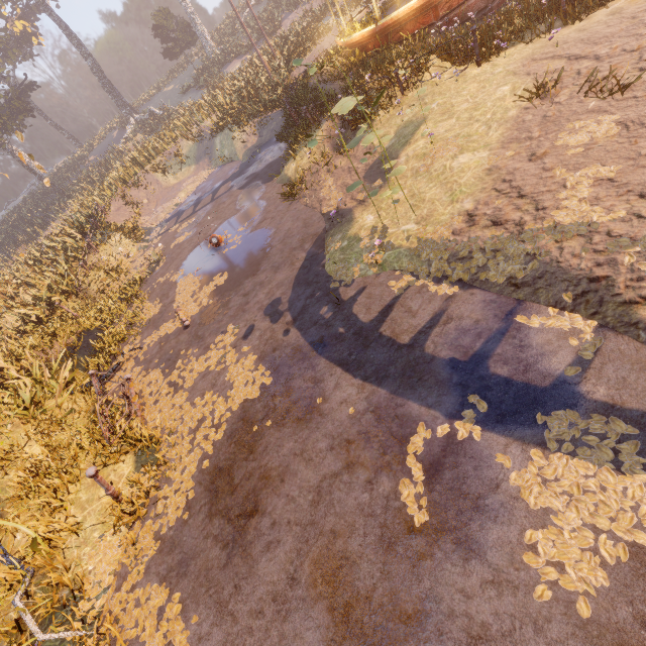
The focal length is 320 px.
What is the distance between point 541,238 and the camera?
4.50m

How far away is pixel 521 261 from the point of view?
15.1 ft

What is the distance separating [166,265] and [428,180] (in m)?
10.8

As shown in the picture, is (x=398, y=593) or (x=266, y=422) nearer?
(x=398, y=593)

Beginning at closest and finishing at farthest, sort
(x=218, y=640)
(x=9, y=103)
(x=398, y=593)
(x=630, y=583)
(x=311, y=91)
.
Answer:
(x=630, y=583), (x=398, y=593), (x=218, y=640), (x=311, y=91), (x=9, y=103)

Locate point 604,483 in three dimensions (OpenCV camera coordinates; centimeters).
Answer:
(261, 150, 300)

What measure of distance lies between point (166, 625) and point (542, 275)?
6.83 metres

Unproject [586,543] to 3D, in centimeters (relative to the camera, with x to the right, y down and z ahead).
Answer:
(231, 193, 282)

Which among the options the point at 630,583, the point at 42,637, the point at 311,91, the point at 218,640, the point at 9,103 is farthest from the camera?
the point at 9,103

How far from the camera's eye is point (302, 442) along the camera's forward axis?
16.1 ft

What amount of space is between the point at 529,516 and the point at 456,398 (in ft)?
4.58

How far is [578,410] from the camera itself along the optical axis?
3441 mm

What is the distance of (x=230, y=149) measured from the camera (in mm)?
18812

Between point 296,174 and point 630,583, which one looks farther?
point 296,174

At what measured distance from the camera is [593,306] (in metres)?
3.91

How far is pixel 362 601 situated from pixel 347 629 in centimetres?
29

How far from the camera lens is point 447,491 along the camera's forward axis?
11.8 feet

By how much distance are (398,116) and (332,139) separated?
120 inches

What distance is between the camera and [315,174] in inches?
417

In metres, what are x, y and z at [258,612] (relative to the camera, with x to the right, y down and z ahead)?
(-0.75, 3.40, 3.80)

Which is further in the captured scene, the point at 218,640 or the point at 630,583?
the point at 218,640

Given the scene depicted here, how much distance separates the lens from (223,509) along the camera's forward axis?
16.0ft

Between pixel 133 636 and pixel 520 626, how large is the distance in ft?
15.9
